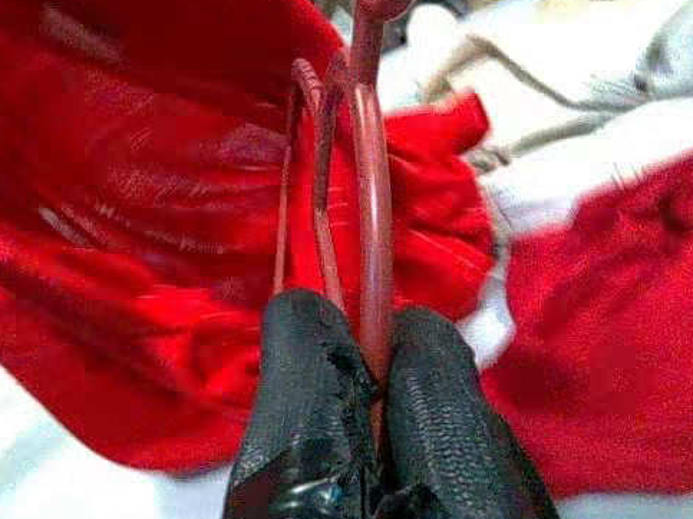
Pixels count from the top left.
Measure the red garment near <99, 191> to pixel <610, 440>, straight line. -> ~0.200 m
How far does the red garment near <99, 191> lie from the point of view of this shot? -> ~0.217 m
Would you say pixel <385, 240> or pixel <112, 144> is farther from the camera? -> pixel <112, 144>
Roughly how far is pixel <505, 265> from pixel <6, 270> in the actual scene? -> ~0.224 m
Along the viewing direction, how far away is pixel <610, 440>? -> ~0.185 m
